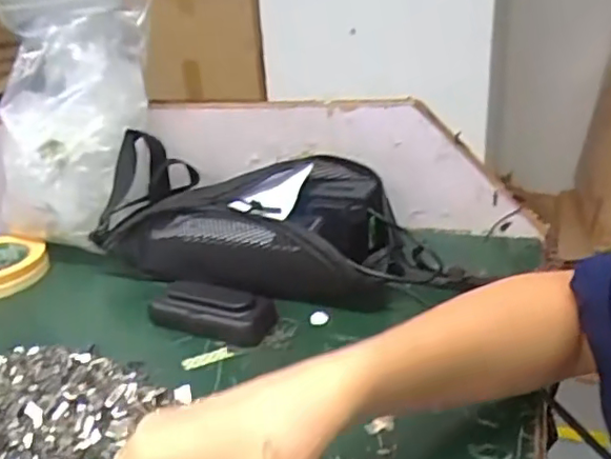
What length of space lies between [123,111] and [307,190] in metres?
0.22

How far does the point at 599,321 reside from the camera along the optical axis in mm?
338

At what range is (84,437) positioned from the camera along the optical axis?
37.8cm

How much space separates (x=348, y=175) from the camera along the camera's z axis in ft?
1.89

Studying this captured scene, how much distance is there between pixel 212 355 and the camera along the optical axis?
467 mm

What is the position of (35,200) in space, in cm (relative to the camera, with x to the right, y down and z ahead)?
(-27.2, -2.9, 60.2)

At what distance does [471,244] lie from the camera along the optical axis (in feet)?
1.99

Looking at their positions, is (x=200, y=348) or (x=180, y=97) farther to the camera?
(x=180, y=97)

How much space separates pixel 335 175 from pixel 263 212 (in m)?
0.08

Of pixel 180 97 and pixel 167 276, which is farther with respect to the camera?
pixel 180 97

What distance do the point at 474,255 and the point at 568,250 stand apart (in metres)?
1.12

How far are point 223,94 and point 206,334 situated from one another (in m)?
1.26

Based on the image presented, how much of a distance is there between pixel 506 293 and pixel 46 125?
1.457 feet

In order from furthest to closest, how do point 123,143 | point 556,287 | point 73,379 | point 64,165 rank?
point 123,143, point 64,165, point 73,379, point 556,287

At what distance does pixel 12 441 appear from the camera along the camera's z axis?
0.36m

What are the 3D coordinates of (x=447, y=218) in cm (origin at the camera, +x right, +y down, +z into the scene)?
(14.4, -1.1, 62.9)

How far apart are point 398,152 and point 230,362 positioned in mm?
279

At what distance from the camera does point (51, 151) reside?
57.7 cm

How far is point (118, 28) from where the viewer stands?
1.964 ft

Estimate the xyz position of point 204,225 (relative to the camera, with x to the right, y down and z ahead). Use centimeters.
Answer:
(-9.5, -0.3, 56.9)

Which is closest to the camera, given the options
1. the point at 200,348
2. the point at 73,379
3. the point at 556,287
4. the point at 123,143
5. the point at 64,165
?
the point at 556,287

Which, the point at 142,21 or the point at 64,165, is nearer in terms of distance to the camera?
the point at 64,165

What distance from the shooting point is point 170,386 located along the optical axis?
0.43 meters
